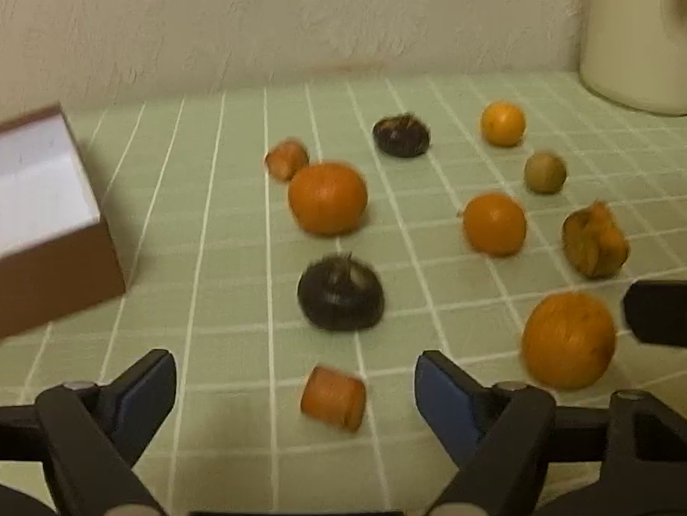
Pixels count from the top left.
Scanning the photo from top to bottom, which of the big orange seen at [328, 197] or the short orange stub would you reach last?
the short orange stub
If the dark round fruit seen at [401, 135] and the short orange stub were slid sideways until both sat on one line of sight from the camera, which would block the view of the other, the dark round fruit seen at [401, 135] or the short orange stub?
the short orange stub
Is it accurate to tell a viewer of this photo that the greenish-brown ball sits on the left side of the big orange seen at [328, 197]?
no
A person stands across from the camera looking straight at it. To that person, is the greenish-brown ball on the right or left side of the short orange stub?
left
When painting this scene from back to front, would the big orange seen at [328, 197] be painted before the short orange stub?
yes
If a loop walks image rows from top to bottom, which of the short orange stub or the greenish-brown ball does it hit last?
the short orange stub
